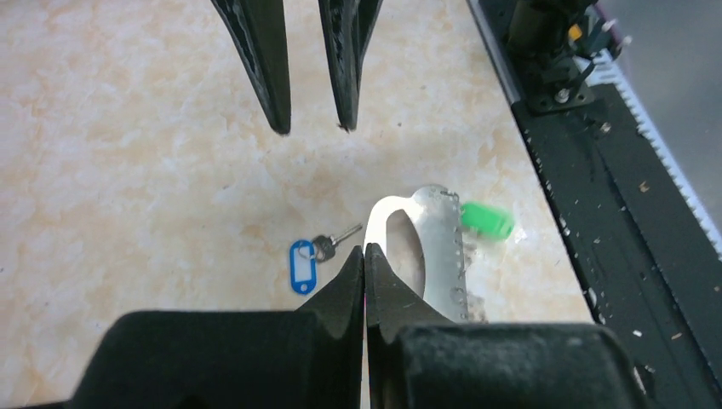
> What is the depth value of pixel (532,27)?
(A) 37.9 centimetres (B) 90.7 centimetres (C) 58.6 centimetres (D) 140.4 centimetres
A
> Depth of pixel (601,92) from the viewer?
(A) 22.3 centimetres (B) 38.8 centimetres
B
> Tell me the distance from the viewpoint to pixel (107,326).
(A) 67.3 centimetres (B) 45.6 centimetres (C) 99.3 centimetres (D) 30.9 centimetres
D
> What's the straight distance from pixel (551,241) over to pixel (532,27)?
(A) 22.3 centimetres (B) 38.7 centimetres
A
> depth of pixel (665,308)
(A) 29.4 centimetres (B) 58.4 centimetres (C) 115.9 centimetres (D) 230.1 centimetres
A
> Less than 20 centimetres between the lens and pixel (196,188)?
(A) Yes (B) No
B
